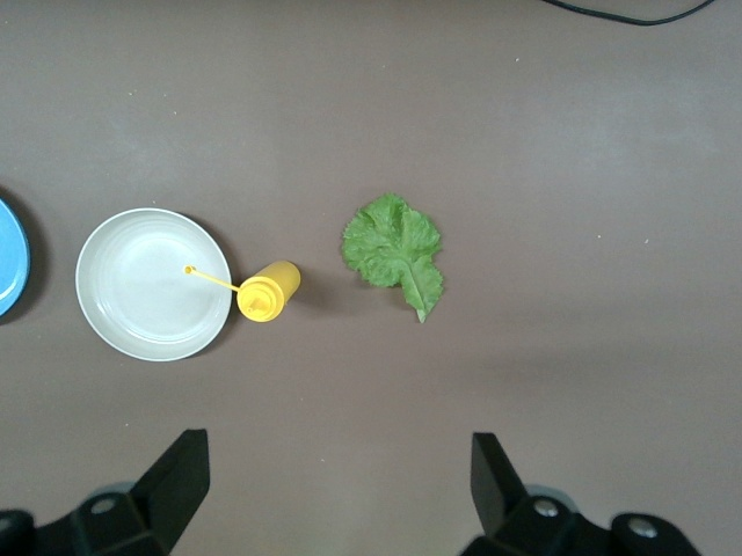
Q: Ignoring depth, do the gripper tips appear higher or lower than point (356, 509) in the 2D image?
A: Higher.
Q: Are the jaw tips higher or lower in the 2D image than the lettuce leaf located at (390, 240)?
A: Lower.
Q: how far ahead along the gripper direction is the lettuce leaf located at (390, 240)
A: 16.3 in.
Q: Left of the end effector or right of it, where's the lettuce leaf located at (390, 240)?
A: Right.
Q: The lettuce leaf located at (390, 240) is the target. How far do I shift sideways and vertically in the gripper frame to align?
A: Right 1.4 in and up 2.4 in.
